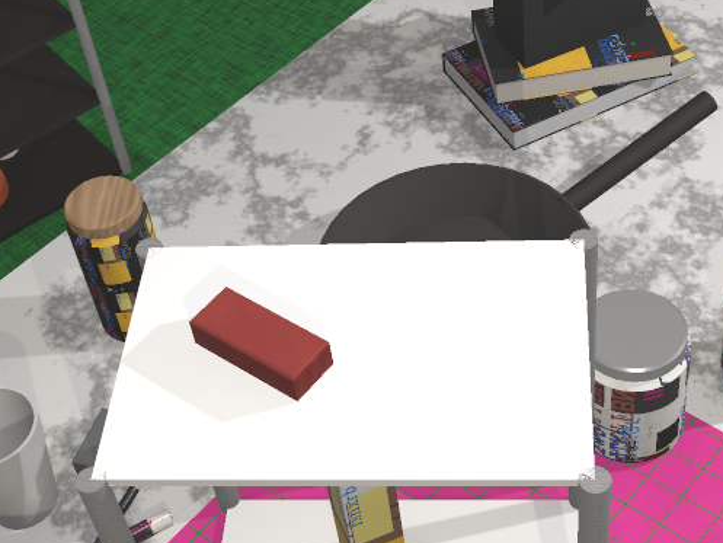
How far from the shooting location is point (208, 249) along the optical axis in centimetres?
86.2

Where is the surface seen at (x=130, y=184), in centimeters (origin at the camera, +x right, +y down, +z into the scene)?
(-18.8, -7.1, 112.8)

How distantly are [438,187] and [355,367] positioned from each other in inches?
19.39

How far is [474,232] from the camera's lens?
1.245m

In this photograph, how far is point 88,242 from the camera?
111.2 centimetres

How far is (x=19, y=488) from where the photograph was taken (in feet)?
3.420

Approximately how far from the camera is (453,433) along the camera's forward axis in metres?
0.747

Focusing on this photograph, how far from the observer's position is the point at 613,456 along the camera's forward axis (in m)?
1.058

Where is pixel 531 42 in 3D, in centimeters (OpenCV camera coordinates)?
(16.1, -21.7, 130.0)

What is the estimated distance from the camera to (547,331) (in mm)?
788

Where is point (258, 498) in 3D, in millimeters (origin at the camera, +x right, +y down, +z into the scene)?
(-80, 177, 1082)

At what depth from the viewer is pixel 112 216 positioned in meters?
1.104

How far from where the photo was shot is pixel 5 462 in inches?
39.77
